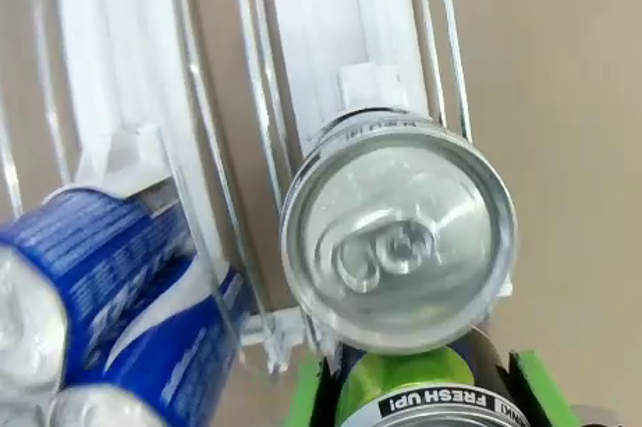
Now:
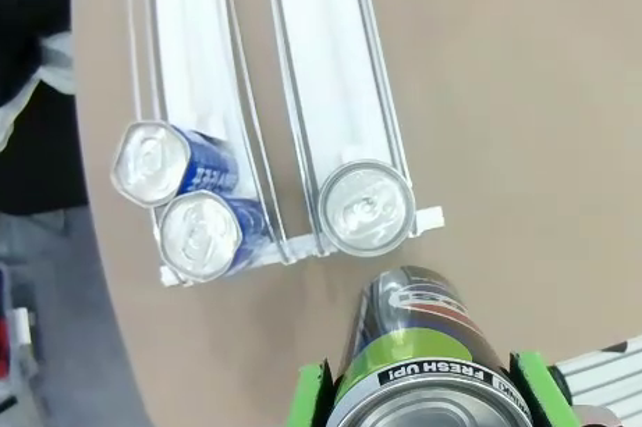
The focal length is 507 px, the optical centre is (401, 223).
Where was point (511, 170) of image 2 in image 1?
[611, 215]
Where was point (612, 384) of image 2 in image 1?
out of view
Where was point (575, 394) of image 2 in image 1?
out of view
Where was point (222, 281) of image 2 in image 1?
hidden
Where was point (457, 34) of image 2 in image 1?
out of view
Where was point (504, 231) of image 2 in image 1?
[589, 301]
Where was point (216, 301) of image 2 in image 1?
hidden
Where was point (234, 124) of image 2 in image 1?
[181, 136]
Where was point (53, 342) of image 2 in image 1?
hidden
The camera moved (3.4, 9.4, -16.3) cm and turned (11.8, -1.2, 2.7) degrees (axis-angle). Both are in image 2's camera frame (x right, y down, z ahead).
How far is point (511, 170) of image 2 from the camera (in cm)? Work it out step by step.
In image 1: (611, 215)
Lens distortion: too large to triangulate
Depth by eye ~ 43.7 cm
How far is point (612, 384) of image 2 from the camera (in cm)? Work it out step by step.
In image 1: out of view, so can't triangulate
Depth by eye ~ 59.6 cm
